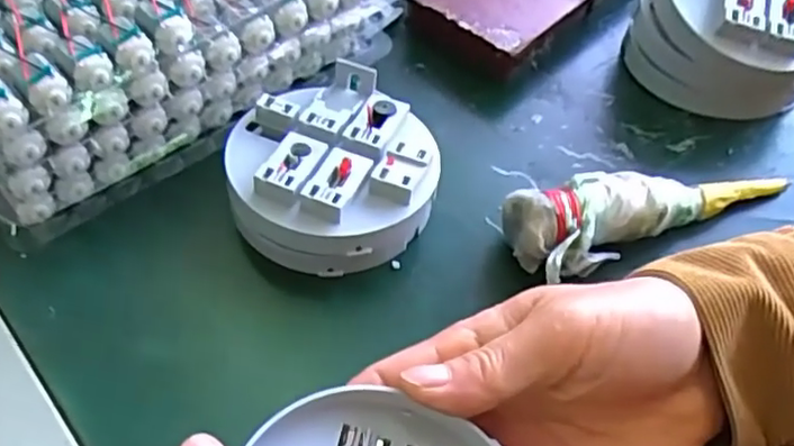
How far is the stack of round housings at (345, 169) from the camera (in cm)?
34.8
